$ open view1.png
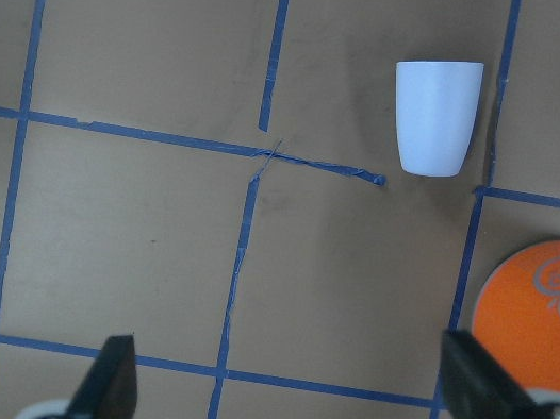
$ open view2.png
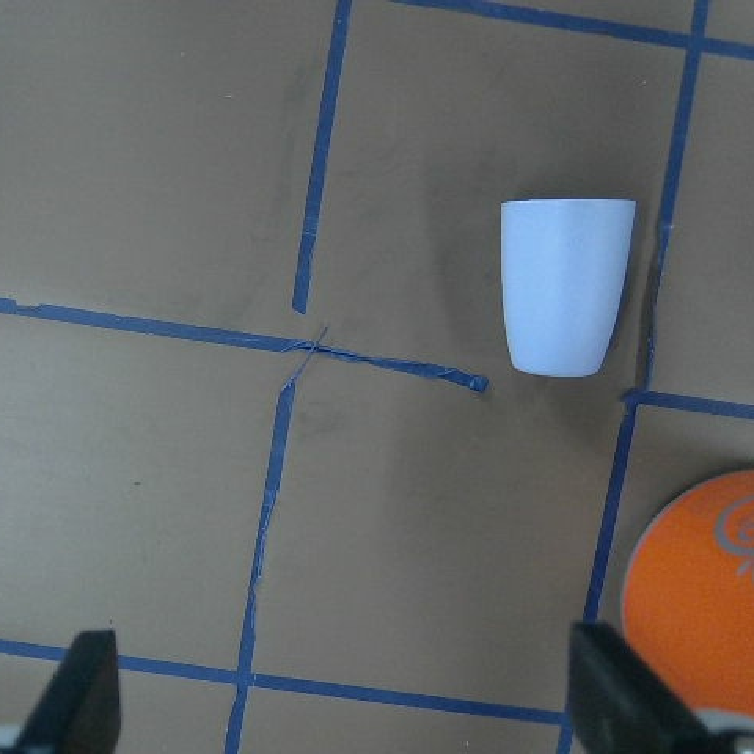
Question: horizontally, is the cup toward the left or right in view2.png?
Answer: right

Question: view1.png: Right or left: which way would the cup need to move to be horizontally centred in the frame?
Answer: left

